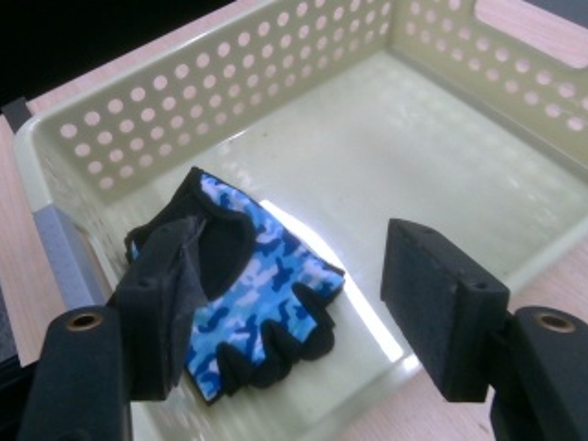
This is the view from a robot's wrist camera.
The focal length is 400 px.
- blue camouflage fingerless glove position in the image: [252, 276]
- pixel of the pale yellow perforated basket: [454, 138]
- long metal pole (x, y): not found
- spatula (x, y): not in frame
